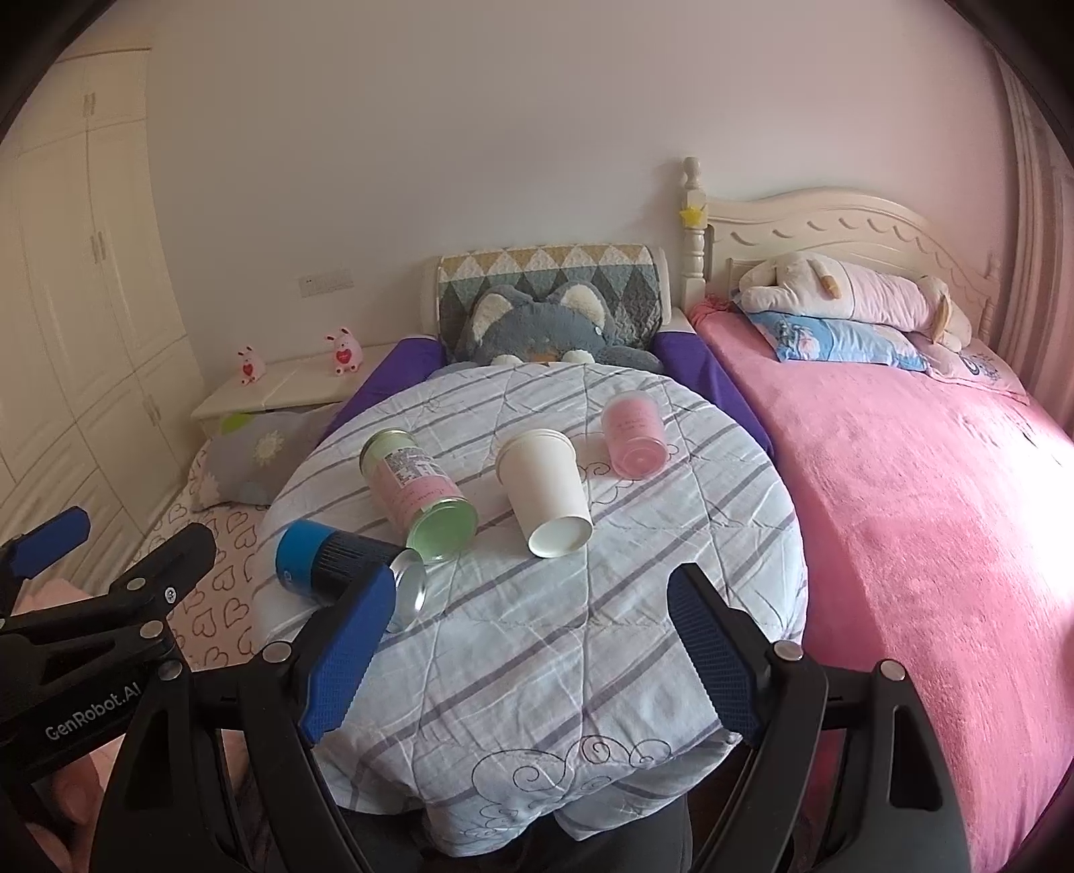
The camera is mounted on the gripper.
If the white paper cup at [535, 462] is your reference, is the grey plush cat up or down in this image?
up
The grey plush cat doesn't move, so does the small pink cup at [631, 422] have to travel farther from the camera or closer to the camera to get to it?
farther
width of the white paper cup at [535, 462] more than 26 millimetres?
yes
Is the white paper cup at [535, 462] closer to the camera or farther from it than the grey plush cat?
closer
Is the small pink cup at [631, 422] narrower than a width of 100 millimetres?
yes
